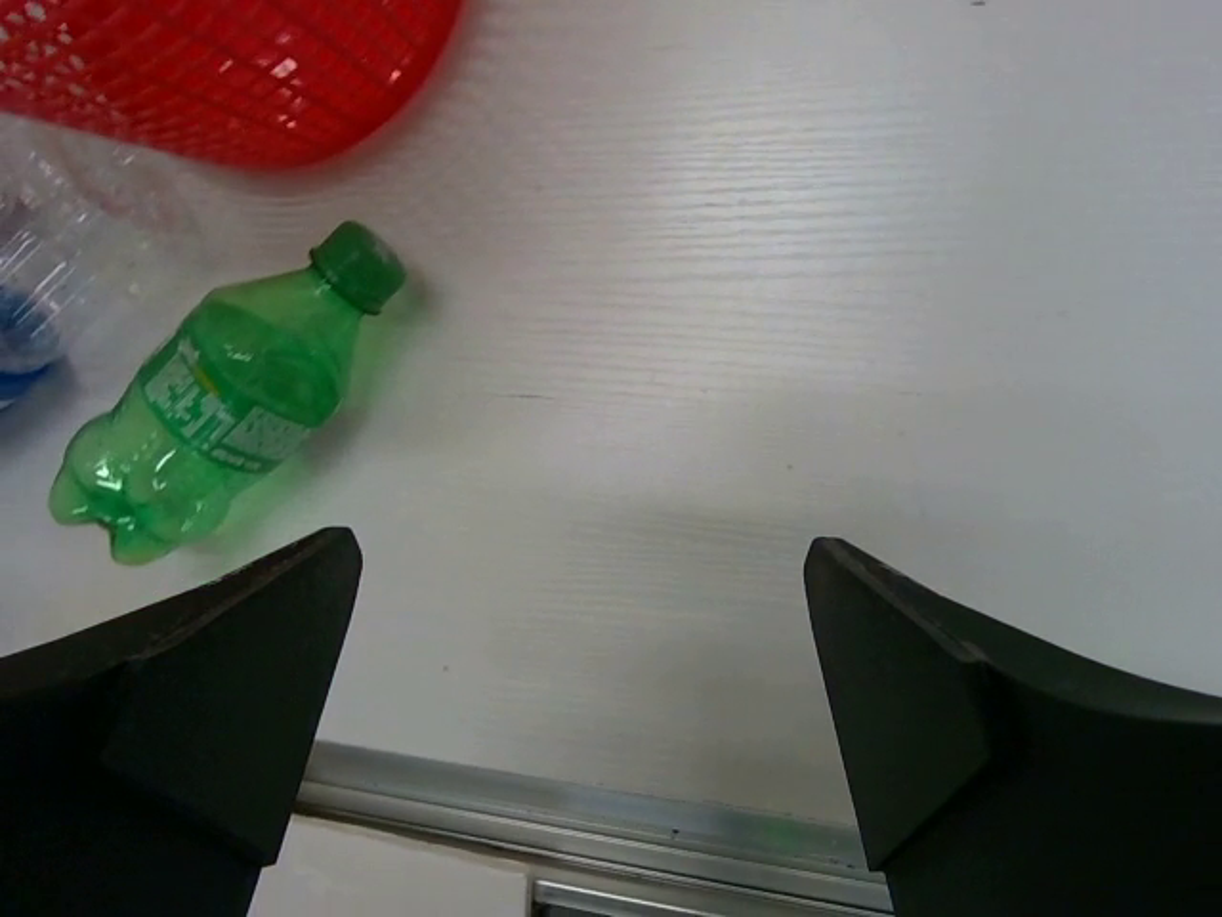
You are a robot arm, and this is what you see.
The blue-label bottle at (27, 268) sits 307 millimeters from the camera.
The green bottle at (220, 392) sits 260 millimeters from the camera.
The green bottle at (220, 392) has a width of 59 millimeters.
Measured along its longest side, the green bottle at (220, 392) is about 154 millimeters.
